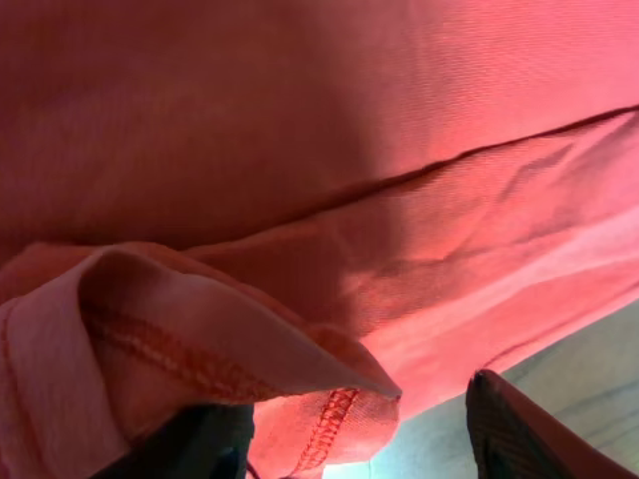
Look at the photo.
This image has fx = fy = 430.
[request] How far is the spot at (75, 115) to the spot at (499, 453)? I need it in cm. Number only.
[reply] 10.9
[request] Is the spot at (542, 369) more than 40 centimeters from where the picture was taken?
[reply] no
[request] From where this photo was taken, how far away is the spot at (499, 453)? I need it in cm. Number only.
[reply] 7.4
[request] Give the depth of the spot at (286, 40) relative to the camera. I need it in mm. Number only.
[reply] 103
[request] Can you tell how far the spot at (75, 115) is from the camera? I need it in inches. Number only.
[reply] 3.9
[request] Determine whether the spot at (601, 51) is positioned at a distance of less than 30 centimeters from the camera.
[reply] yes
